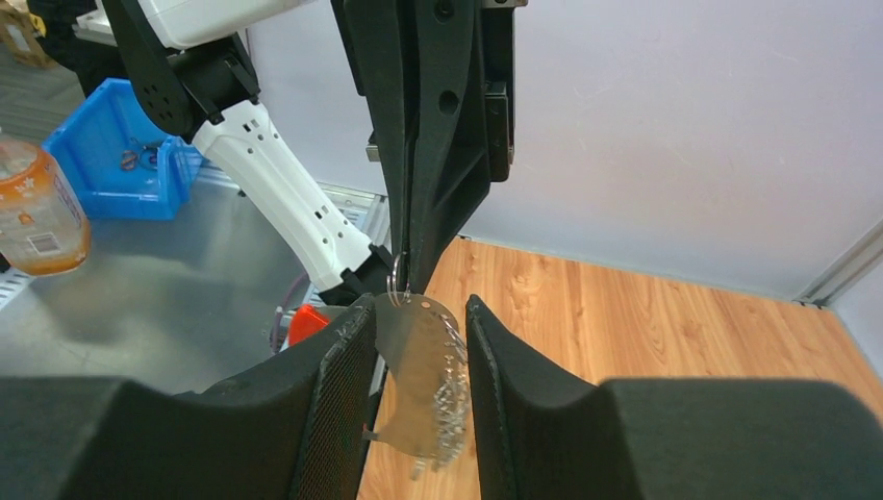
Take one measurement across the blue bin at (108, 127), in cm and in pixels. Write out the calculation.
Actual span ~ 20.3 cm
Edges: (72, 113), (174, 215)
Span in pixels = sqrt((174 - 72)**2 + (215 - 113)**2) = 144 px
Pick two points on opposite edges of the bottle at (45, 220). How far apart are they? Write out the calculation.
Actual span ~ 15.6 cm
Edges: (45, 151), (45, 274)
Span in pixels = 274 - 151 = 123 px
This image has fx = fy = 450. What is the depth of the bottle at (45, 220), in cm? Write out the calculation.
Depth = focal length * actual span / span in pixels = 450 * 15.6 / 123 = 57.1 cm
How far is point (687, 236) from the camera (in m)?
0.761
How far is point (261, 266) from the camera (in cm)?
64.3
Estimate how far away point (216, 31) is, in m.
0.355
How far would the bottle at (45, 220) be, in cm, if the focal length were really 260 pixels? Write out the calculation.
Depth = focal length * actual span / span in pixels = 260 * 15.6 / 123 = 33.0 cm
